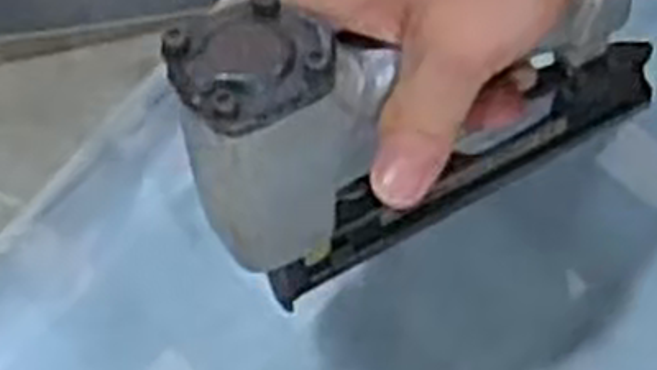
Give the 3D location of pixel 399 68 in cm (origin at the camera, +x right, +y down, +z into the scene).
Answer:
(2.4, -3.9, 43.6)

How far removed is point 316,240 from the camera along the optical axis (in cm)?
46.4

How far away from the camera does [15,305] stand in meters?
0.634

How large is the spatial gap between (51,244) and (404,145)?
0.261m

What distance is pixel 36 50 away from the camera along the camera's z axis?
1102 mm

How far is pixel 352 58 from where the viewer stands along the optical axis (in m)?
0.426

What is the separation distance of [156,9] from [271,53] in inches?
27.46

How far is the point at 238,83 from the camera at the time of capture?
0.399 meters

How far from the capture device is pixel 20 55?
1104 mm

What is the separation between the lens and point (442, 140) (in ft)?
1.412

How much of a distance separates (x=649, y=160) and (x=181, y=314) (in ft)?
0.749

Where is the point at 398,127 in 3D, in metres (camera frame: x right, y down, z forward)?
(0.023, -0.019, 0.436)

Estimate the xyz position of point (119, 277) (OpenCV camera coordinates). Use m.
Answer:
(-0.097, 0.043, 0.627)

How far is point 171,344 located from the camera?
0.614 metres

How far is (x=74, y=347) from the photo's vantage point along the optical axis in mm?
624
